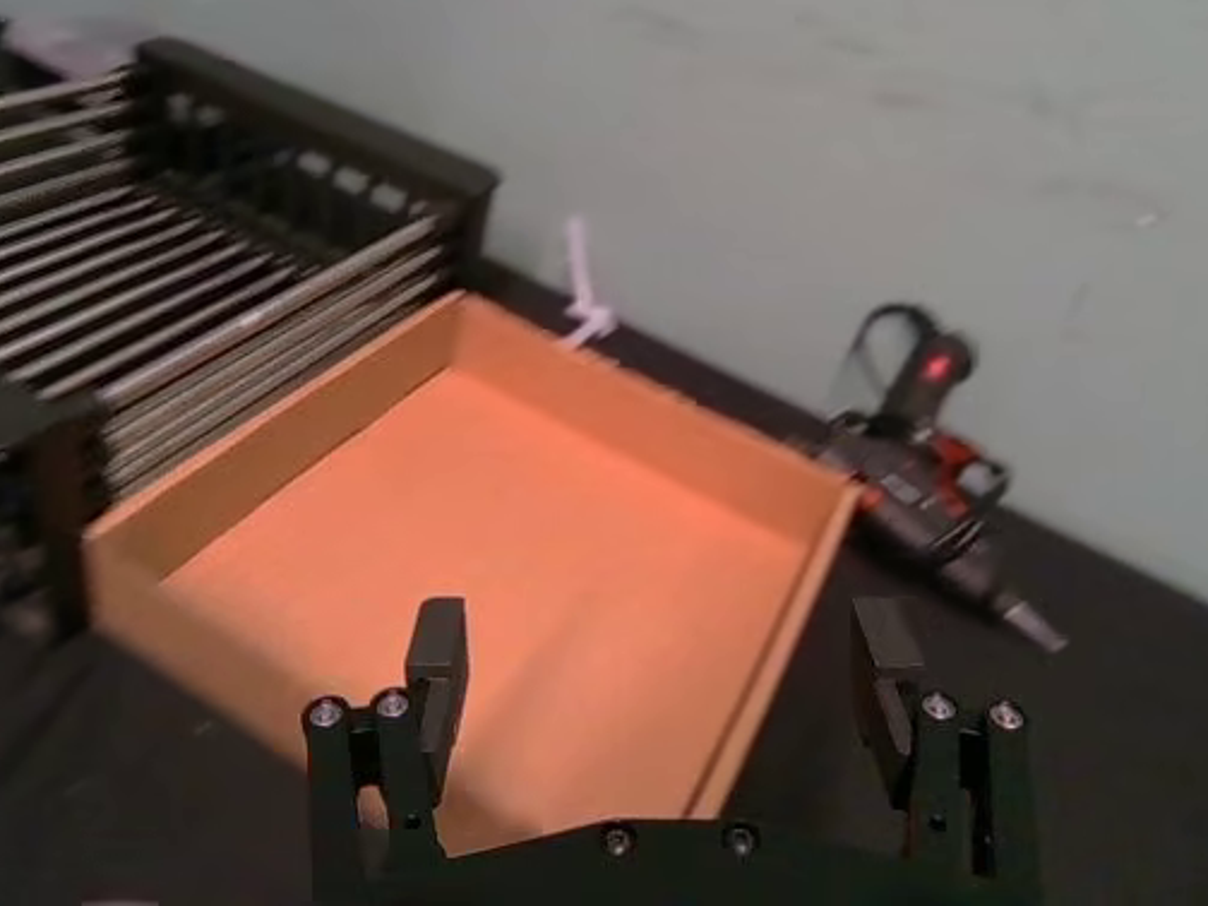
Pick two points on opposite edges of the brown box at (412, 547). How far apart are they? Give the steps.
Physical size ≈ 20.0 cm
Edge pixels: (212, 450), (760, 718)
Size in the image = √((760 − 212)² + (718 − 450)²) = 610 px
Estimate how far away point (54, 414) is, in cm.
25.2
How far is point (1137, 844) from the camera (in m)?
0.316
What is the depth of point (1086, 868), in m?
0.305
